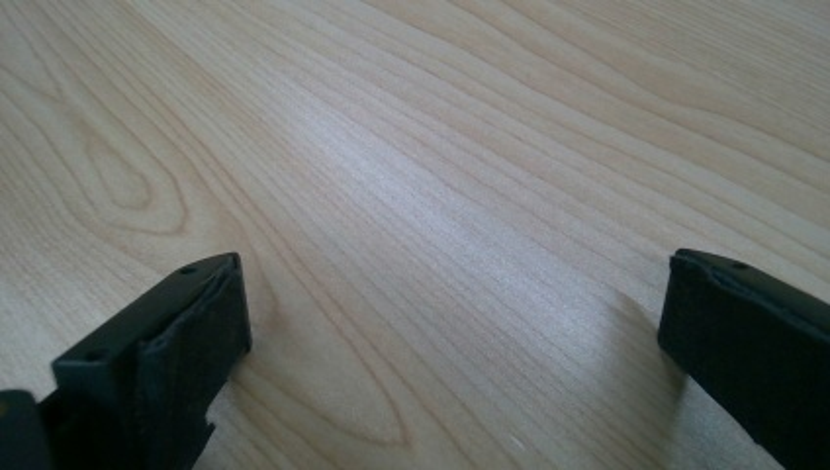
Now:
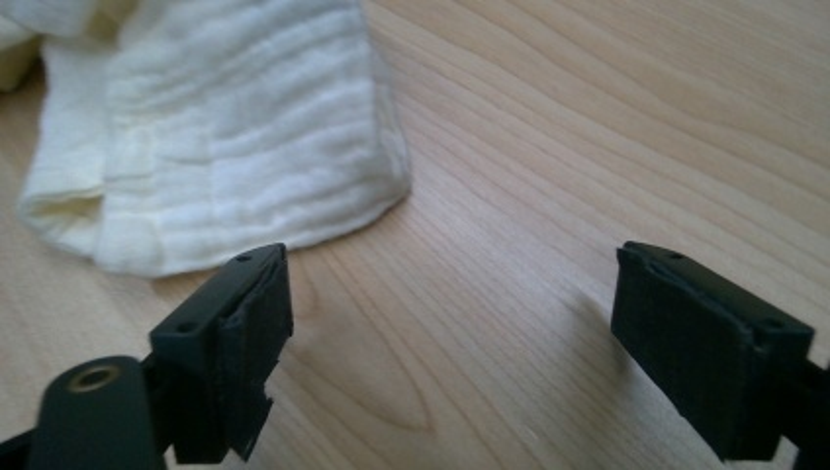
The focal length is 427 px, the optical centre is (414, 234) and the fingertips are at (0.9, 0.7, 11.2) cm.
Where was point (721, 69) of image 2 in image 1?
[694, 53]
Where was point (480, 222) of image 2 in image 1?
[454, 215]
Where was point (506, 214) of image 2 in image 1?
[481, 206]
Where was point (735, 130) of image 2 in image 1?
[711, 114]
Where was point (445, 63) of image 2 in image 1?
[411, 49]
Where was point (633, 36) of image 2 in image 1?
[604, 20]
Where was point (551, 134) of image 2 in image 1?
[525, 121]
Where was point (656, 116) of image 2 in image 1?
[632, 101]
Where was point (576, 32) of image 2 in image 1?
[546, 17]
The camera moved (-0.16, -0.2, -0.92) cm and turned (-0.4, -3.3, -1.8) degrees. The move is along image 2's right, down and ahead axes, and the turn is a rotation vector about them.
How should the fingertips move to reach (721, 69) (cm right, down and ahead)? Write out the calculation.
In image 1: (694, 53)
Lens distortion: small
Without the rotation = (694, 53) rotated by (0.4, 3.3, 1.8) degrees = (737, 52)
Disparity in y = 52 - 69 = -17 px
Pixels from centre = 52 - 234 = -182 px
Depth = (focal length × move down - pixels from centre × move ahead) / disparity = (427 × (-0.2) - (-182) × (-0.92)) / (-17) = (-85.4 - 167.44) / (-17) = -252.84 / (-17) = 14.9 cm
Right of the camera ≈ 10.9 cm
Down from the camera ≈ -5.8 cm
Offset = (right, down, depth) - fingertips = (10.9, -5.8, 14.9) - (0.9, 0.7, 11.2) = (10.0, -6.5, 3.7) cm
Between the fingers? no
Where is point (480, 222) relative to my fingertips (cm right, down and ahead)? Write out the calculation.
In image 1: (454, 215)
Lens distortion: small
Without the rotation = (454, 215) rotated by (0.4, 3.3, 1.8) degrees = (480, 214)
Disparity in y = 214 - 222 = -8 px, too small to triangulate
Estimated depth ≈ 11.8 cm
Right of the camera = (x - centre x) × depth / focal length = (480 - 414) × 11.8 / 427 = 1.8 cm
Down from the camera = (y - centre y) × depth / focal length = (222 - 234) × 11.8 / 427 = -0.3 cm
Offset = (right, down, depth) - fingertips = (1.8, -0.3, 11.8) - (0.9, 0.7, 11.2) = (0.9, -1.0, 0.6) cm
Between the fingers? maybe
